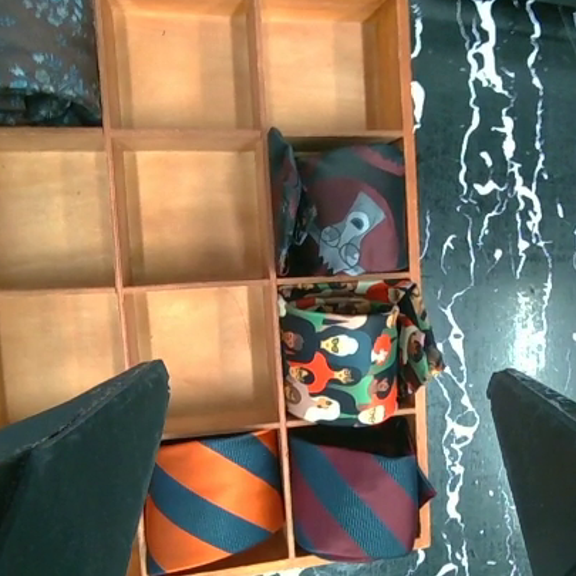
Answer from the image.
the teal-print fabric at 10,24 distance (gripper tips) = 22.9 cm
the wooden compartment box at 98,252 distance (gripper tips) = 24.1 cm
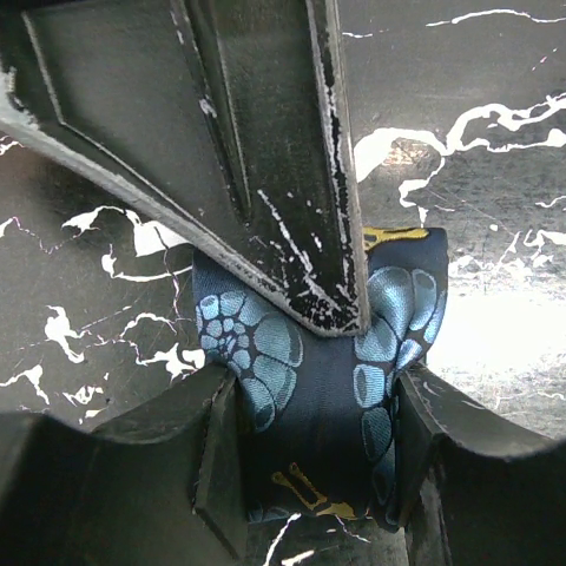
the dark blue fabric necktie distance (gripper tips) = 4.2 cm
